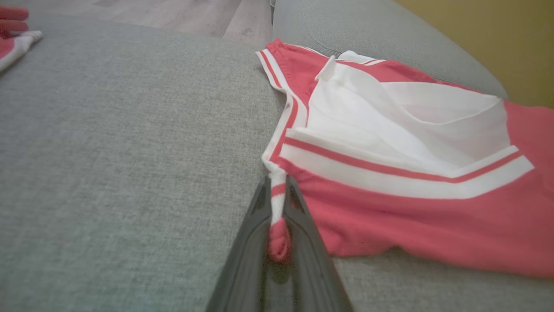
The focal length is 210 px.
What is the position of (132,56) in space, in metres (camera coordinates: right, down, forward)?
(-0.108, -0.081, 0.153)

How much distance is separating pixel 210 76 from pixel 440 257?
173mm

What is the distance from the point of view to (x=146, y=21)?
989 mm

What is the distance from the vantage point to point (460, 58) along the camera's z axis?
48.3 cm

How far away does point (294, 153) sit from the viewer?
0.11 meters

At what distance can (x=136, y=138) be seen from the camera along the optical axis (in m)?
0.10

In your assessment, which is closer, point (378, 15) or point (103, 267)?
point (103, 267)

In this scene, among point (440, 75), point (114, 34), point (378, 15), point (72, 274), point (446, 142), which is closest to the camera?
point (72, 274)

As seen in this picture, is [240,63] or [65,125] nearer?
[65,125]

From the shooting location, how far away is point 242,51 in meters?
0.20

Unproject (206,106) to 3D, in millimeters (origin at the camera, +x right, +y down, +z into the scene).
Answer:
(-43, -36, 129)

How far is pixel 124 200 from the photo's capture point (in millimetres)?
83

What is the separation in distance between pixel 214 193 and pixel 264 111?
6.8 centimetres

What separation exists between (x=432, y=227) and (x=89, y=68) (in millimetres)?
222

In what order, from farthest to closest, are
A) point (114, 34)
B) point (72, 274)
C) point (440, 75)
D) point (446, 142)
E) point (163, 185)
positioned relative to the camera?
point (440, 75) → point (114, 34) → point (446, 142) → point (163, 185) → point (72, 274)

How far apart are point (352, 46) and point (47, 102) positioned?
0.44 m

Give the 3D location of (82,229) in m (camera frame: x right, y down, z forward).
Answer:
(-0.070, 0.023, 0.074)

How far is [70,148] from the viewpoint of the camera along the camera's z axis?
9.2 cm

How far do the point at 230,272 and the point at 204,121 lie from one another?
8.7cm

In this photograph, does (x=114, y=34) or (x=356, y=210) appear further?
(x=114, y=34)

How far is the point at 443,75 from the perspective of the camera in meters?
0.43

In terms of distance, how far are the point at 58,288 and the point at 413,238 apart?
13.3 centimetres

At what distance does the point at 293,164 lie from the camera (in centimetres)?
10.5
